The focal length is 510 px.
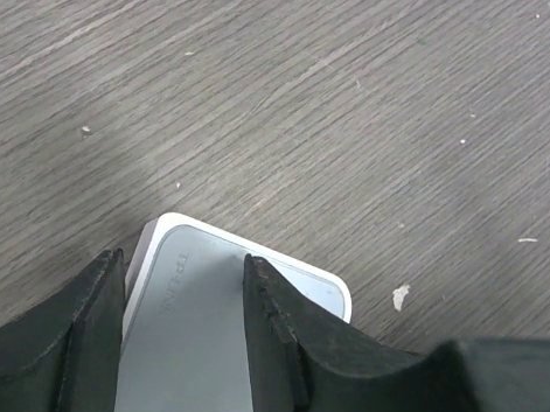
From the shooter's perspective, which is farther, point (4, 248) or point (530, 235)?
point (530, 235)

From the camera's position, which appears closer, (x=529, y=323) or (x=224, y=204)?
(x=224, y=204)

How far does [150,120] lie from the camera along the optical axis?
165 mm

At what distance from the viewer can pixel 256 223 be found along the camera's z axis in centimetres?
17.9

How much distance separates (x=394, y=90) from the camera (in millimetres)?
204

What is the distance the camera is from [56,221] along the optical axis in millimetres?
151

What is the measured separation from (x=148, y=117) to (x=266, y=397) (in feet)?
0.336

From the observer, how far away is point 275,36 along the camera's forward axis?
18.5 cm

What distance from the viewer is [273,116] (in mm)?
183

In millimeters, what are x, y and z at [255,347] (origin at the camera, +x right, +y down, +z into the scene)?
(-5, 32, 116)

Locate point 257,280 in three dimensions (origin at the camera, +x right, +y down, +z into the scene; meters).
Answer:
(-0.005, 0.018, 0.122)

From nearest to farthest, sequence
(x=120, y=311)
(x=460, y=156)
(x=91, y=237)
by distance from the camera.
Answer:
(x=120, y=311) → (x=91, y=237) → (x=460, y=156)

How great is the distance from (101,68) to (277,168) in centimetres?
7.0

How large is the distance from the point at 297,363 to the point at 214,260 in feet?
0.243

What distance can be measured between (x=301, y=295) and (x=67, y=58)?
0.108m

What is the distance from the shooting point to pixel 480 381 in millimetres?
36

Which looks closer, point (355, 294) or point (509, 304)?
point (355, 294)

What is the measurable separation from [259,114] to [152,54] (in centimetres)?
4.3

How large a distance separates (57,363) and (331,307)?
0.350 feet

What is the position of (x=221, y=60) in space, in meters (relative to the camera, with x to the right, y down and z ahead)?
(-0.019, -0.051, 0.176)

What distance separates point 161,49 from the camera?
16.7cm

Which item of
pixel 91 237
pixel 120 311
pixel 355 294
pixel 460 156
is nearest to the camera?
pixel 120 311

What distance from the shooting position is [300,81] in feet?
0.617
